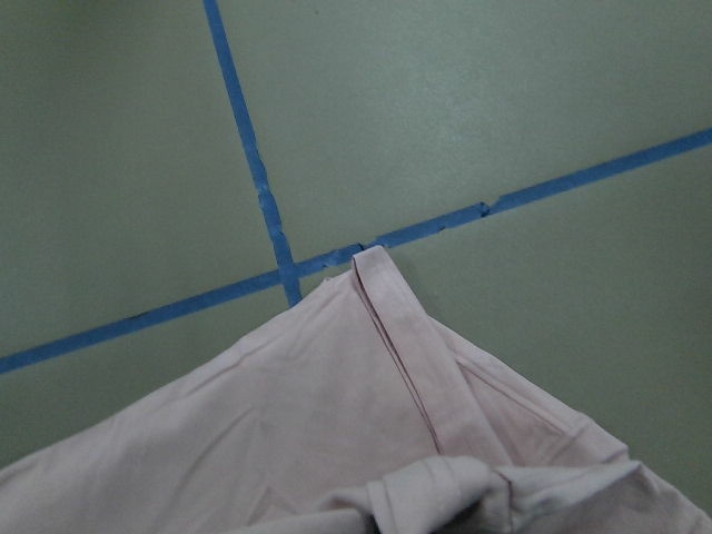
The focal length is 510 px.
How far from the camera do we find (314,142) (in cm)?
33.8

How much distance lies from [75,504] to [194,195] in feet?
0.62

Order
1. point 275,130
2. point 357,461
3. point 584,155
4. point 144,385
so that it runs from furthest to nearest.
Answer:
point 275,130, point 584,155, point 144,385, point 357,461

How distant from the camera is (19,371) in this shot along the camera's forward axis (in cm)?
30.7

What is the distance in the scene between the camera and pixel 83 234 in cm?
33.2

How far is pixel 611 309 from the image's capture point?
28.7 cm

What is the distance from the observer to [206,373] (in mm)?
296

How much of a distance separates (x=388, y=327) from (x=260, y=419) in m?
0.09

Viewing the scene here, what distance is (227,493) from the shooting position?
0.898 ft

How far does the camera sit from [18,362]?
0.31 metres

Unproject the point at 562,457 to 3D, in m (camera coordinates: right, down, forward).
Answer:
(0.105, 0.099, 0.264)

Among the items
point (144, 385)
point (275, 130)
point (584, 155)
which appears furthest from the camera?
point (275, 130)

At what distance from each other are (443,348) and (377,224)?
8.5cm

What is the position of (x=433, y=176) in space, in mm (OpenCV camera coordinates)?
(48, -56, 322)

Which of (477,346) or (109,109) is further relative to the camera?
(109,109)

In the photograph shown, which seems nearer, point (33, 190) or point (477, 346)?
point (477, 346)

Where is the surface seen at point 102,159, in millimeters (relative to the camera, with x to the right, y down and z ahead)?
(-173, -72, 349)

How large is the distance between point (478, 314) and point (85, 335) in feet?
0.77

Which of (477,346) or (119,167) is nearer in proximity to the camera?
(477,346)

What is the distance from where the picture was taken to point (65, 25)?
15.42 inches

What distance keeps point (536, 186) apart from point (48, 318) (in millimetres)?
310

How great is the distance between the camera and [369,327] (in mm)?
296

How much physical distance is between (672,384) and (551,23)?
0.24m
